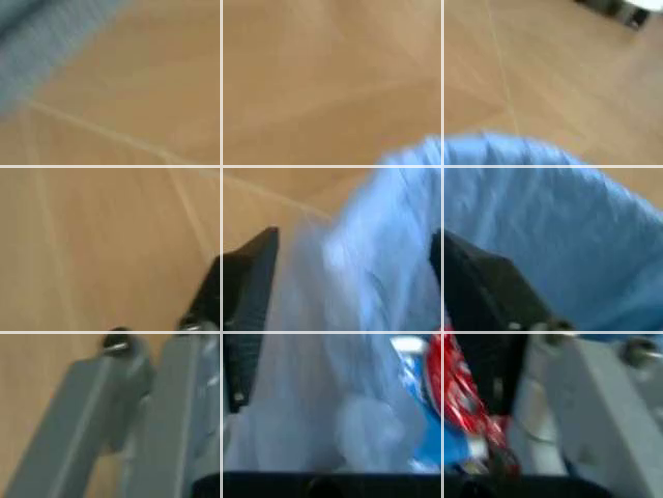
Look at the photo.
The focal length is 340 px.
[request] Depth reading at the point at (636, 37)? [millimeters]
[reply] 1218 mm
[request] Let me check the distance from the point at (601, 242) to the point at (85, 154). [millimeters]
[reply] 552 mm
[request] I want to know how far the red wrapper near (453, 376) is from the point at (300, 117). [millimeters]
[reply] 413 mm
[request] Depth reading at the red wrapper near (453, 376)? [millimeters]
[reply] 279 mm
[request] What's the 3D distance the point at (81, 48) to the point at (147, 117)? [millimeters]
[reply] 161 mm
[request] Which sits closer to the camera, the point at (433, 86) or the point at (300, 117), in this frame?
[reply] The point at (300, 117)
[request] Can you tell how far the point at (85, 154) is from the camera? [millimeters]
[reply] 437 mm
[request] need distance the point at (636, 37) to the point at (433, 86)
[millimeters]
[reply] 1075 mm
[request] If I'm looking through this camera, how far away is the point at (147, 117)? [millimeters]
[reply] 493 mm
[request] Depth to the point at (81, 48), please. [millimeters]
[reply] 528 mm
